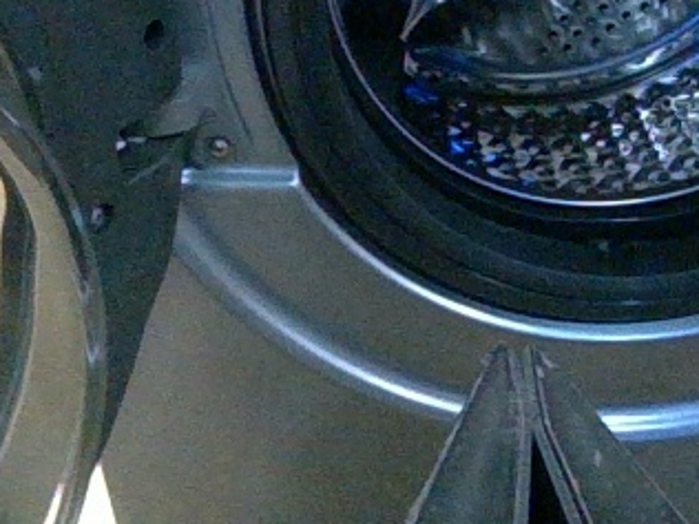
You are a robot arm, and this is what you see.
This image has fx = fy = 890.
<question>I'd like the distance from the camera to pixel <335, 224>.</question>
<answer>45.4cm</answer>
<question>I'd like the distance from the camera to pixel <363, 312>.</question>
<answer>48.6cm</answer>
<question>I'd like the distance from the camera to pixel <111, 80>.</question>
<answer>33.1cm</answer>
